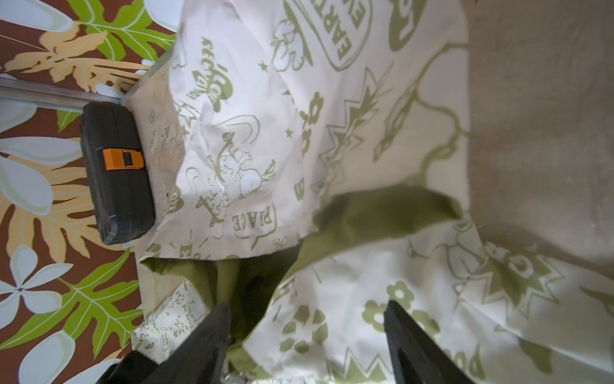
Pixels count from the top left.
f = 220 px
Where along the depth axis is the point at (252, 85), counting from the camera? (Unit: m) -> 0.147 m or so.
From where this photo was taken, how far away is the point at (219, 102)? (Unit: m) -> About 0.165 m from the camera.
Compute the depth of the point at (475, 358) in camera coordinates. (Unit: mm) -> It's 104 mm away.
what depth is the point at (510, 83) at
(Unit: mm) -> 106 mm.
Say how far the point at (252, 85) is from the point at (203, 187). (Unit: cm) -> About 10.2 cm.
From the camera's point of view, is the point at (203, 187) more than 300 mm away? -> no
